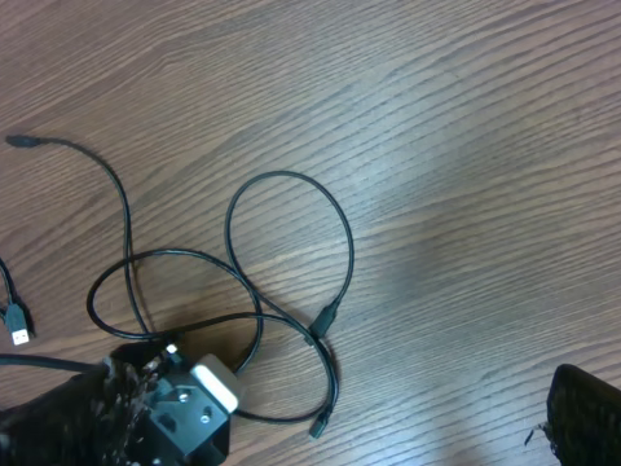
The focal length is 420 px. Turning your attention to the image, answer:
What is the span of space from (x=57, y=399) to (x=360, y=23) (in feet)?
1.181

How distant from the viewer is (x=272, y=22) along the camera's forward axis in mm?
372

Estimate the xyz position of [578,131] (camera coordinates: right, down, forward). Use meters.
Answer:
(0.223, -0.084, 0.328)

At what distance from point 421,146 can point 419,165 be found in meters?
0.016

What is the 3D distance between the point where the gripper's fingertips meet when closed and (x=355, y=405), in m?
0.333

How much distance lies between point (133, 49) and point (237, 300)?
25.4cm

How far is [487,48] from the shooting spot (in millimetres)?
336

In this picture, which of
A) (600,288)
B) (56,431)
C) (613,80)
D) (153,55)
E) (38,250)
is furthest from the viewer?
(38,250)

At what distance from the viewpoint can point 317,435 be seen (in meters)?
0.408

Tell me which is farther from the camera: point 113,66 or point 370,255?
point 113,66

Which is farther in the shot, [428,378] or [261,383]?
[261,383]

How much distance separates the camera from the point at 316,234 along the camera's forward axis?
38.7 cm

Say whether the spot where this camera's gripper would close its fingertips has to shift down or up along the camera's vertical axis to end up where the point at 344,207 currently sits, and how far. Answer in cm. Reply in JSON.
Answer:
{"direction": "up", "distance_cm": 5.7}

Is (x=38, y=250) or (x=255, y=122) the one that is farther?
(x=38, y=250)

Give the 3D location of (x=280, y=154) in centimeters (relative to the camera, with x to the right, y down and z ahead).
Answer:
(-2.7, -7.1, 38.5)

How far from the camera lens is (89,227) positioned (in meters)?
0.436

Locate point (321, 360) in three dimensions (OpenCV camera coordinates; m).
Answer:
(0.011, 0.120, 0.397)

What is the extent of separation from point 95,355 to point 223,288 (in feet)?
0.532

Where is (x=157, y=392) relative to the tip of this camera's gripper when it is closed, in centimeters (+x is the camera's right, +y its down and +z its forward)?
(-11.5, 7.8, 21.0)

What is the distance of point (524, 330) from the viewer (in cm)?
35.6

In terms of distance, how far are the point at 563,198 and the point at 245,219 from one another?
0.925 ft

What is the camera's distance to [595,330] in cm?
34.3

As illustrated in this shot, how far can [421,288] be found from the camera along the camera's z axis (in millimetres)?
372

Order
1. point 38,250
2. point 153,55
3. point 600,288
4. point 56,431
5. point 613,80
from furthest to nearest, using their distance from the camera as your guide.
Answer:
point 38,250, point 153,55, point 600,288, point 613,80, point 56,431

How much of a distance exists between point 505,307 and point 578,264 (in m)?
0.072

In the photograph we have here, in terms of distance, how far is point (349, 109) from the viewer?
0.367 m

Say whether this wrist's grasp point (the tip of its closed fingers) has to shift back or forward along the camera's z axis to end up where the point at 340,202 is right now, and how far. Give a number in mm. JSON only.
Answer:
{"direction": "forward", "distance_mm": 284}
